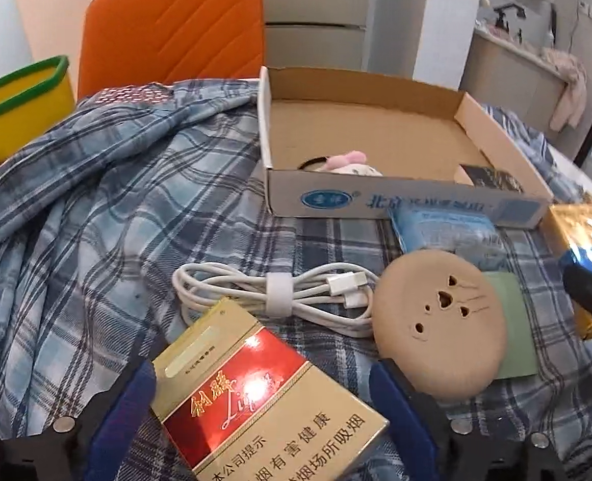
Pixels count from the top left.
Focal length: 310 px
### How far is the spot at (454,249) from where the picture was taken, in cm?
17.4cm.

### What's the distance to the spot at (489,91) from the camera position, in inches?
43.4in.

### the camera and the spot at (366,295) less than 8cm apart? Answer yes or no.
No.

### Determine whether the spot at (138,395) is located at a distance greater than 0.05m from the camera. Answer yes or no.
Yes.

